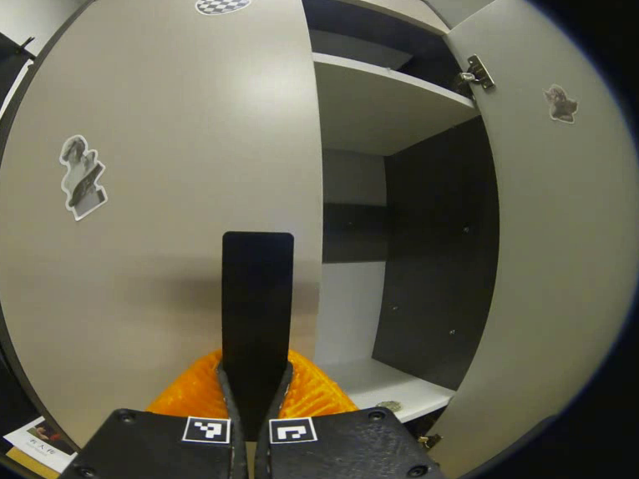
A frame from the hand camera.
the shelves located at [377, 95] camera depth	25.7 cm
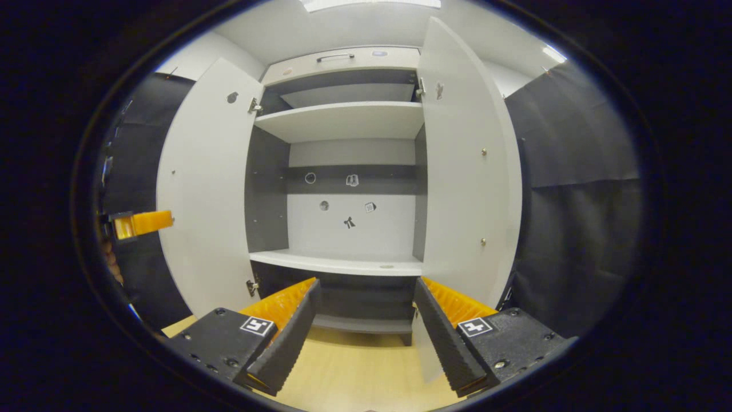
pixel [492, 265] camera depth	12.8 cm
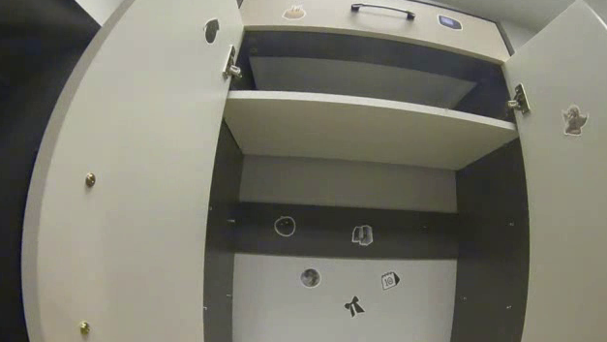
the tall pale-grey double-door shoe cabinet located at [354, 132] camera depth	51.3 cm
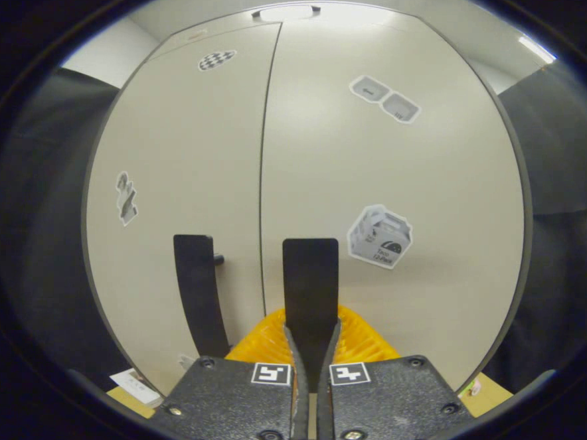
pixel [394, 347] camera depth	13.8 cm
